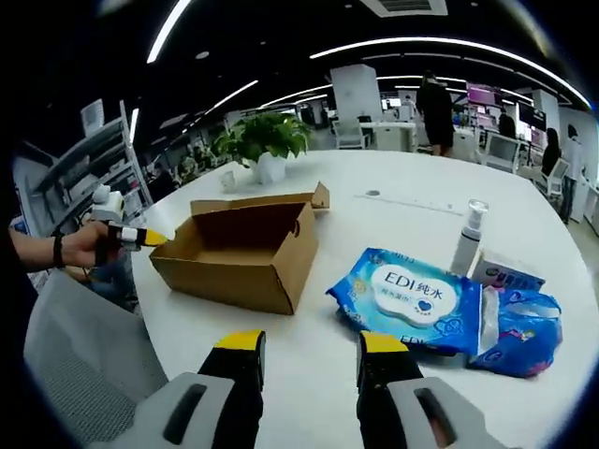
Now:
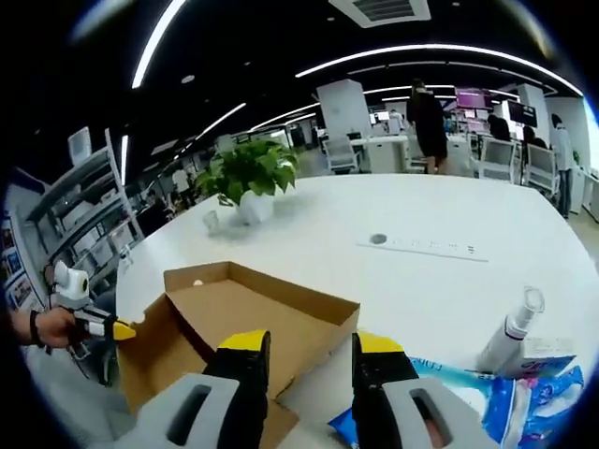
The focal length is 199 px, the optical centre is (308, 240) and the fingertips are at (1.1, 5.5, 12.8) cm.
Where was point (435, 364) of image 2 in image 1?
[409, 258]
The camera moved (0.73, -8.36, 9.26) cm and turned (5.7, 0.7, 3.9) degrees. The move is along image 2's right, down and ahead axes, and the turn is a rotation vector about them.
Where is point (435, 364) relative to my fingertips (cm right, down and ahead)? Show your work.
Match in image 1: (409, 258)
Lens distortion: too large to triangulate
Depth by eye ≈ 14.0 cm
Right of the camera ≈ 12.8 cm
Down from the camera ≈ 12.5 cm
From the fingertips = (right, down, depth) - fingertips = (12.8, 12.5, 14.0) - (1.1, 5.5, 12.8) = (11.7, 7.0, 1.2) cm
Is that point where the fingertips would close? no
